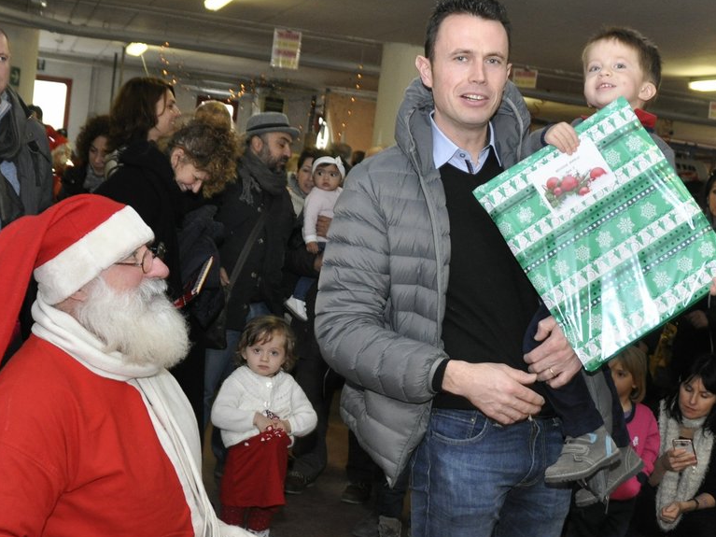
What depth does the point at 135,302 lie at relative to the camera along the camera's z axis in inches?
86.9

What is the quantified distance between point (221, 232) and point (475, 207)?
7.98ft

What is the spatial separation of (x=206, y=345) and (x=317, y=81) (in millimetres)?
16358

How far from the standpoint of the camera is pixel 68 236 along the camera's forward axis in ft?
7.15

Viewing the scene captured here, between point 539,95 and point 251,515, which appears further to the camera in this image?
point 539,95

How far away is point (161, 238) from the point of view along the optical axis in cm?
407

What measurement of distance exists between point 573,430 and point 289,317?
3.72 meters

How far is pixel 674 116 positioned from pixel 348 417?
48.0 feet

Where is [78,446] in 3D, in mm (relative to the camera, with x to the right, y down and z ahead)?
(-529, 341, 2028)

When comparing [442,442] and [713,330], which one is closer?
[442,442]

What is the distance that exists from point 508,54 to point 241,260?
117 inches

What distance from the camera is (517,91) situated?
255cm

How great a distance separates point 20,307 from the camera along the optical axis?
2.11 m

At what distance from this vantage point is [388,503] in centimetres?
491

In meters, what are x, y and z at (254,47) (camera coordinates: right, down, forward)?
(-1.63, -3.51, 17.07)

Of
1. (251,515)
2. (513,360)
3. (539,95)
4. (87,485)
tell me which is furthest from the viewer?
(539,95)

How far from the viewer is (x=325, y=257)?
94.9 inches

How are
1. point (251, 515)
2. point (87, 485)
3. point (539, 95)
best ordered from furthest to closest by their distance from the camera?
point (539, 95)
point (251, 515)
point (87, 485)

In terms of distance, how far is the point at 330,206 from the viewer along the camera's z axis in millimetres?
7096

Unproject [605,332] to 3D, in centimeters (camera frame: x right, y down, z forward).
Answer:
(54, 14, 227)

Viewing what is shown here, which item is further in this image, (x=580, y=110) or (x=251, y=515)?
(x=580, y=110)

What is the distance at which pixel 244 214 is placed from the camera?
17.3 feet

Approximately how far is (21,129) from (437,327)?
2.23 meters
